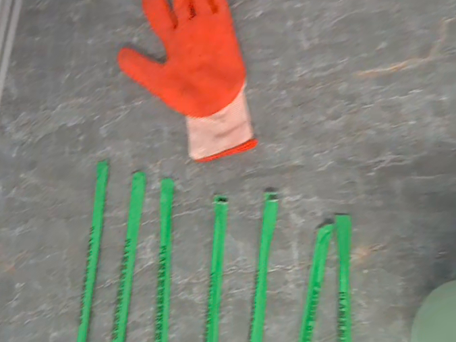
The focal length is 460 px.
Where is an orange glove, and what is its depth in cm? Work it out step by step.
Location: (197, 81)
Edges: (127, 74), (238, 46)
Size in pixels = √((238 - 127)² + (74 - 46)²) = 114 px
True size ≈ 12.5 cm
Distance from the camera = focal length · true size / size in pixels = 460 · 12.5 / 114 = 50.4 cm
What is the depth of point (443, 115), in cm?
44.7
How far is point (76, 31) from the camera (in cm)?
53.5
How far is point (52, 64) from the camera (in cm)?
52.9
